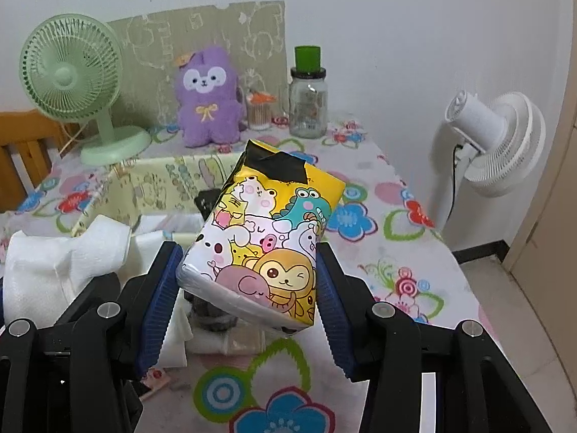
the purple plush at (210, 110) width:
5 inches
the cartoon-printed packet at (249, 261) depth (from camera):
4 inches
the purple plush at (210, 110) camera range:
24 inches
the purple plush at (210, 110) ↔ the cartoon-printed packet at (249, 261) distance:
21 inches
